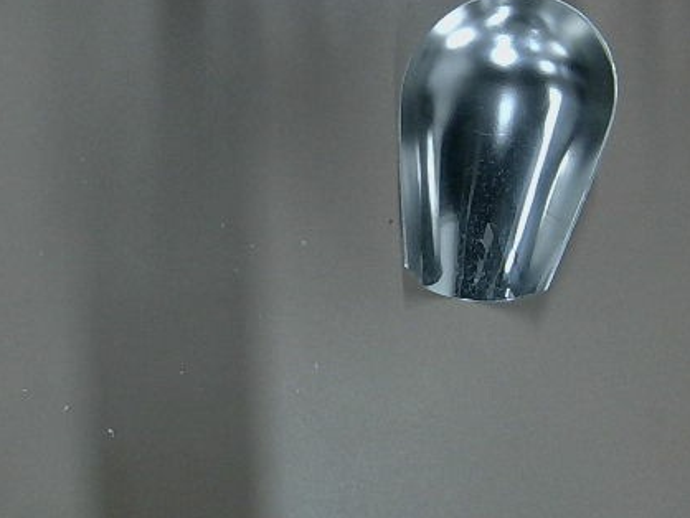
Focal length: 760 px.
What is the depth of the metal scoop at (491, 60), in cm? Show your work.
Real size ≈ 8.8 cm
Endpoints: (425, 39), (614, 99)
Size in the image = √((614 - 425)² + (99 - 39)²) = 198 px
Distance from the camera = focal length · real size / size in the image = 760 · 8.8 / 198 = 33.8 cm
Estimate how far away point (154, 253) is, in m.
0.399
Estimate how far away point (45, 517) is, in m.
0.400
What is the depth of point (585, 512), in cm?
37.7
